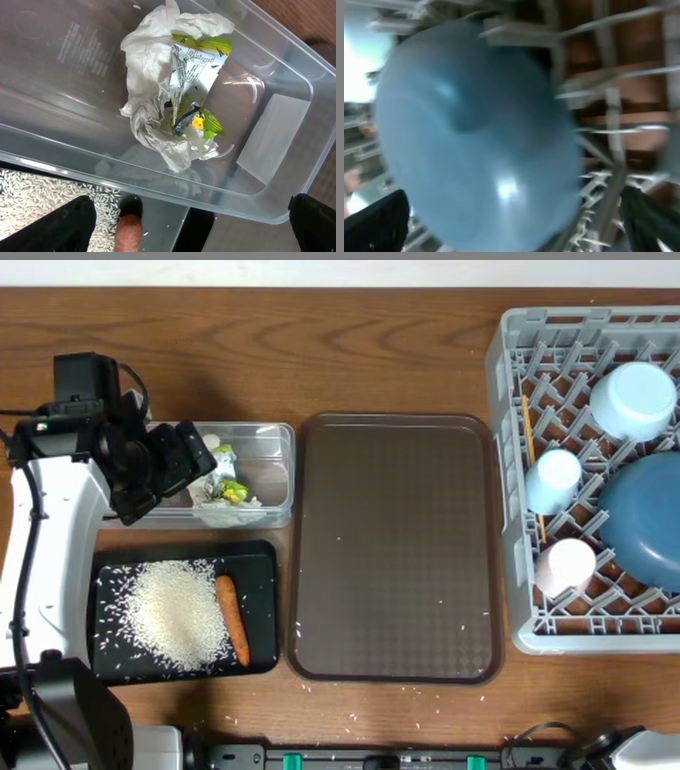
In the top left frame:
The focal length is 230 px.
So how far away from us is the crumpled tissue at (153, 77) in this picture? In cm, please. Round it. That's 19 centimeters.
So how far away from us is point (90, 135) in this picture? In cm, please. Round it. That's 22 centimeters.
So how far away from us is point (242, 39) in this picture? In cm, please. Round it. That's 17 centimeters.
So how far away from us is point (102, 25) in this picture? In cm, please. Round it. That's 20 centimeters.
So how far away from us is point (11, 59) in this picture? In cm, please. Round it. That's 19 centimeters.
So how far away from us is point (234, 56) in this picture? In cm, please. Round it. That's 23 centimeters.
